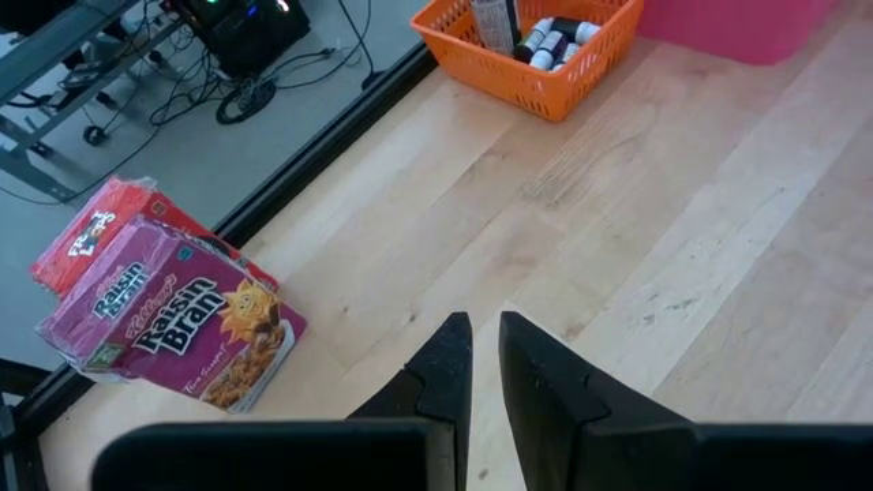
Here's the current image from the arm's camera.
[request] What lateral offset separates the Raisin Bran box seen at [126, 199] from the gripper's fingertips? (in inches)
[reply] 7.1 inches left
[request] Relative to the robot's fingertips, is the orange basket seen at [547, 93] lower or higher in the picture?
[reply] higher
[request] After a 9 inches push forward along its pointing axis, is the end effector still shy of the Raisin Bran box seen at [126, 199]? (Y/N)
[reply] N
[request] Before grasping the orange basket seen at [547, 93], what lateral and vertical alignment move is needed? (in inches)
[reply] 2.4 inches right, then 2.1 inches up
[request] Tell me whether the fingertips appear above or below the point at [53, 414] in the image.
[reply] above
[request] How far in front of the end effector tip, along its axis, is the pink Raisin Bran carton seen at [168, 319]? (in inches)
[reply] 4.1 inches
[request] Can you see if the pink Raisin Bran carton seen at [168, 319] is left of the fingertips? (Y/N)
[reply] Y
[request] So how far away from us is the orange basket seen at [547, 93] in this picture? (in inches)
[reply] 11.7 inches
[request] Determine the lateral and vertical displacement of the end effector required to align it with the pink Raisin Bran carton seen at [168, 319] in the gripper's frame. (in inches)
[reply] 5.9 inches left, then 2.2 inches down
